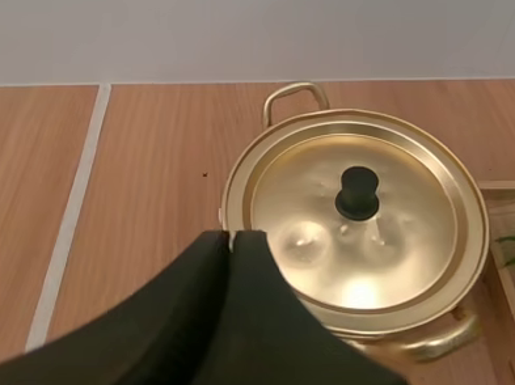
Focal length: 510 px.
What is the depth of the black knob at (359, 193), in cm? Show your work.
Actual size ≈ 3.4 cm
Opposite edges: (353, 222), (365, 168)
Size in pixels = √((365 - 353)² + (222 - 168)²) = 55 px
Depth = focal length · actual size / size in pixels = 510 · 3.4 / 55 = 31.5 cm
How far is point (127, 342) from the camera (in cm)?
6.6
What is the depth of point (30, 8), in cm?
44.0
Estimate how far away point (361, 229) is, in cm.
31.3
